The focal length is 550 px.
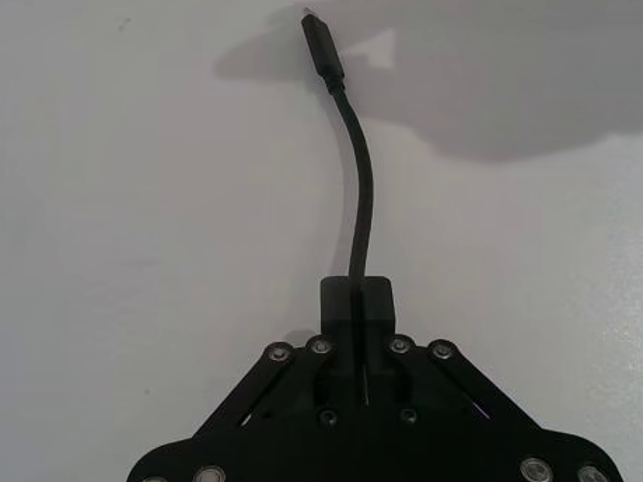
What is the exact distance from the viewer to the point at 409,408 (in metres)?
0.120

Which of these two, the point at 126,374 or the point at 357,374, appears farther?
the point at 126,374

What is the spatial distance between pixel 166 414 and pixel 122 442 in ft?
0.060

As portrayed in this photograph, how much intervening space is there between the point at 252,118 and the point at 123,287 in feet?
0.295

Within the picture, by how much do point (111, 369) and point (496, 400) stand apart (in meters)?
0.144

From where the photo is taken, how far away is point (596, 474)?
4.12 inches

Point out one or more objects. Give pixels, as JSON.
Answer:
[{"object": "cable", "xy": [362, 184]}]

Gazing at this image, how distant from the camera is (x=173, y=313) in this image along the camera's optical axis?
8.40 inches

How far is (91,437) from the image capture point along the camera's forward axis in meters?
0.200

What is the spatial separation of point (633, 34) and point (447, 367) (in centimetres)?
17.7

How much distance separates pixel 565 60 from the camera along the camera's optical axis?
0.752 ft

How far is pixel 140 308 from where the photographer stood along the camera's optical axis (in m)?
0.216

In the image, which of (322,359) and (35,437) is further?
(35,437)

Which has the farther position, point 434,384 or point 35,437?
point 35,437

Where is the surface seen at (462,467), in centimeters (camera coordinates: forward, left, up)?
(10.6, -2.8, -4.4)

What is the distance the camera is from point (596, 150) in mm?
212

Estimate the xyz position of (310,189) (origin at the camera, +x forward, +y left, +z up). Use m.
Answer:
(0.225, 0.004, 0.021)

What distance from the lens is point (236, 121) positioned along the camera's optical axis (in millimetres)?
244
